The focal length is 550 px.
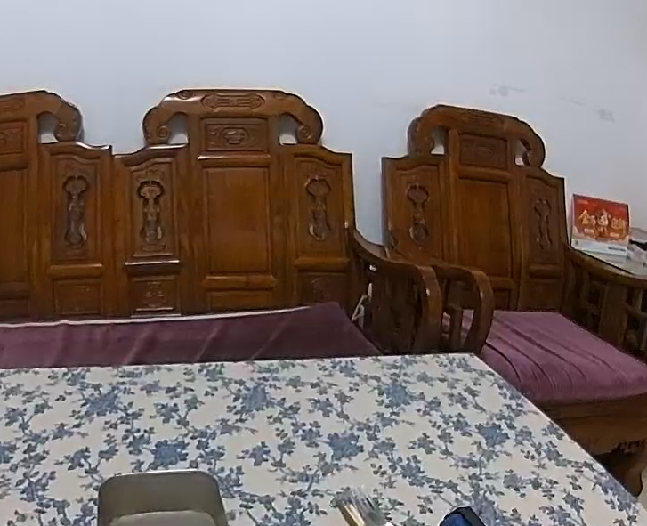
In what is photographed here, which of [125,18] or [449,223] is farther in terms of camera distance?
[449,223]

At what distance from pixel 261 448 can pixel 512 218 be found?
4.572 feet

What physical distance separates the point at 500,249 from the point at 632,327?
0.514 m

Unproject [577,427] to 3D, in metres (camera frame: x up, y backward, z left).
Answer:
(-0.370, -1.215, -0.646)

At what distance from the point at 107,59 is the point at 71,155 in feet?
1.031

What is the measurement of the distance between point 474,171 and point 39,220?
1363mm

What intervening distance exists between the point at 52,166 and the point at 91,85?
0.894 feet

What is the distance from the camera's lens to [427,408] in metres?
0.817

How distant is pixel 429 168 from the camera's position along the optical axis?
5.669ft

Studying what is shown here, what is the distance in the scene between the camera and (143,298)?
4.881ft

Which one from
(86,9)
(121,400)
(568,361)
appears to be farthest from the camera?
(86,9)

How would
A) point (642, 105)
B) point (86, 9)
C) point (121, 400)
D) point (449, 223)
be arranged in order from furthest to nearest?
point (642, 105) > point (449, 223) > point (86, 9) > point (121, 400)

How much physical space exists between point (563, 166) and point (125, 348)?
159.8 centimetres

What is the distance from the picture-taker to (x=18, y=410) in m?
0.696

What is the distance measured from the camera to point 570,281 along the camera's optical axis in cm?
179.3

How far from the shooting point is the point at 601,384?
1220 mm

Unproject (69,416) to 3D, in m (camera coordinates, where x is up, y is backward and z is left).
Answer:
(-0.216, -0.700, 0.361)

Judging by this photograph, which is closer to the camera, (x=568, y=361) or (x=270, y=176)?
(x=568, y=361)

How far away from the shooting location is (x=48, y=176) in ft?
4.721

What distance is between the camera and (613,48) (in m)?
1.853

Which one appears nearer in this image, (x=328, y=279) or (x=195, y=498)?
(x=195, y=498)

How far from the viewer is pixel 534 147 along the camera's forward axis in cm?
181.3

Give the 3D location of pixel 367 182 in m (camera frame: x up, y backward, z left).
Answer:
(0.255, -1.730, -0.145)
